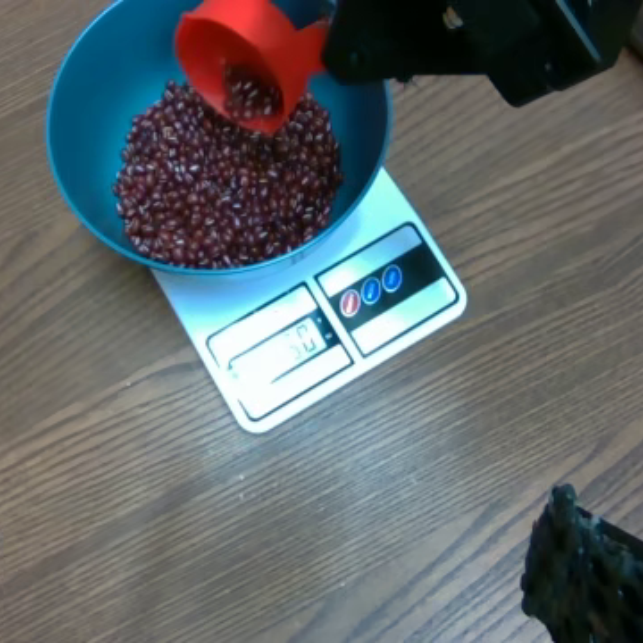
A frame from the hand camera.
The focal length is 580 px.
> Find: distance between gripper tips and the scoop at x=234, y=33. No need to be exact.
About 0.22 metres
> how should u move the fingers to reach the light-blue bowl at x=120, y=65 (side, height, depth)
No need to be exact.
Left 0.08 metres, then up 0.06 metres, then forward 0.28 metres
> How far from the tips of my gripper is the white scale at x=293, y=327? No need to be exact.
About 0.24 metres
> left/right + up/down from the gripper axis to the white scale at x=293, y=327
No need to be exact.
Right 0.02 metres, then down 0.08 metres
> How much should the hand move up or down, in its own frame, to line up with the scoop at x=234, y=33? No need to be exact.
Up 0.08 metres
